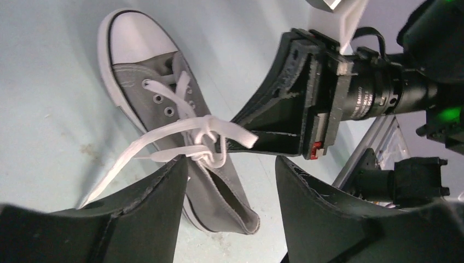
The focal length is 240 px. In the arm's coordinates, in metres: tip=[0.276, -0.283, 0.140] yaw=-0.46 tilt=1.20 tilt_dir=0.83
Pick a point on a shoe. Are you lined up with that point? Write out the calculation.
Shoe: at (150, 82)
Spot straight below the gripper: (159, 170)
Gap right in the image ≈ -0.030 m
Gap up in the image ≈ 0.076 m
Image right, in the arm's axes = (cos(yaw), sin(yaw)) = (cos(-0.46), sin(-0.46)) = (0.896, -0.444)
Image up, in the arm's axes = (-sin(yaw), cos(yaw)) = (0.444, 0.896)
Move = gap right * image right + gap up * image up = -0.030 * (0.896, -0.444) + 0.076 * (0.444, 0.896) = (0.007, 0.081) m
Goal = tip + move = (0.276, -0.283) + (0.007, 0.081) = (0.283, -0.202) m
Distance to move = sqrt(0.007^2 + 0.081^2) = 0.081 m
Lined up (within 0.02 m)? 0.081 >= 0.02, so no
